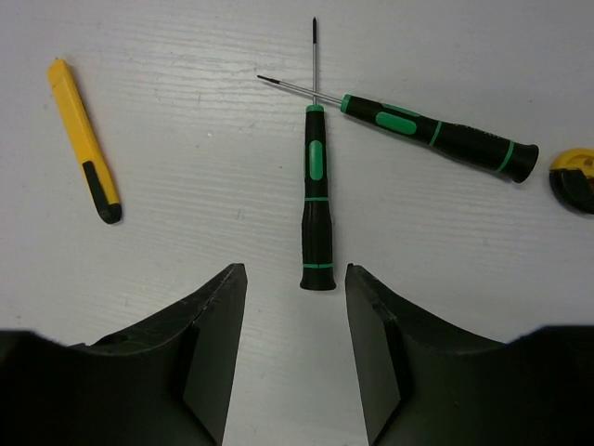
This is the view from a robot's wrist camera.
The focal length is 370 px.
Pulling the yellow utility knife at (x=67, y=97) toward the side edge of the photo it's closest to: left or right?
Left

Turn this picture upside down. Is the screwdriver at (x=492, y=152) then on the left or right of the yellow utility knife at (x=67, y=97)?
Left

